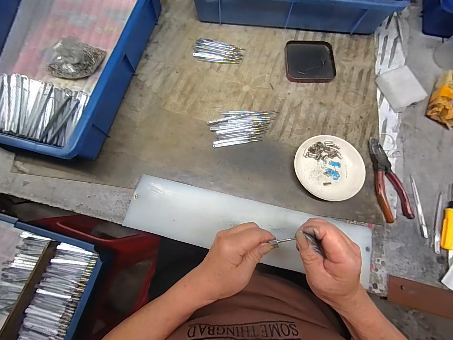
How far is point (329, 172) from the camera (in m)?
0.335
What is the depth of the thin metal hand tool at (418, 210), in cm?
33.9
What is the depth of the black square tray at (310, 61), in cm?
42.0
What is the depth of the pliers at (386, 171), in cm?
34.6
